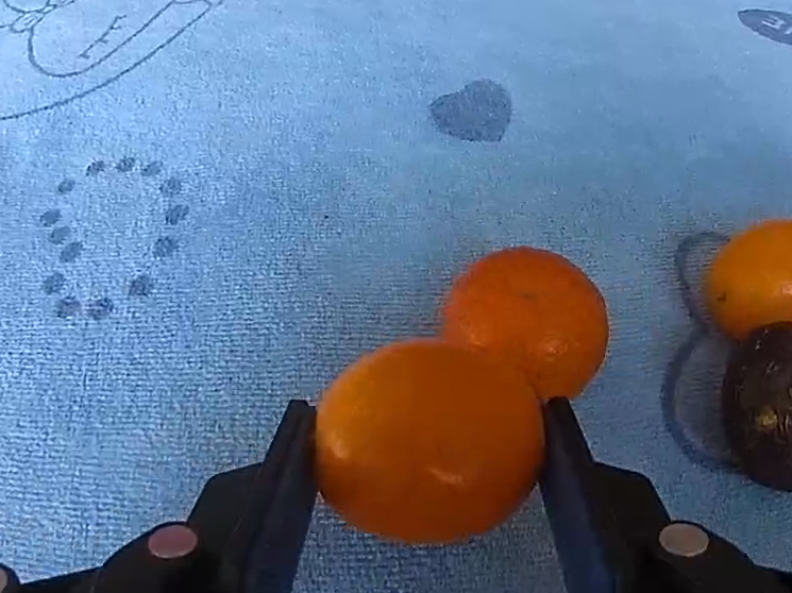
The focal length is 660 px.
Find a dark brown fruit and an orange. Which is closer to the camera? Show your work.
Dark brown fruit: pixel (786, 403), depth ≈ 12.9 cm
Orange: pixel (425, 431), depth ≈ 10.0 cm
Compare the depths: 10.0 < 12.9
Closer to the camera: orange
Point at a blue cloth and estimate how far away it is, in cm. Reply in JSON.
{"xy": [118, 197], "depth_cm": 19.0}
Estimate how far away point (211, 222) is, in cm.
18.5
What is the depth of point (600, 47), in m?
0.273
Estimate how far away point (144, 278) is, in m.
0.169
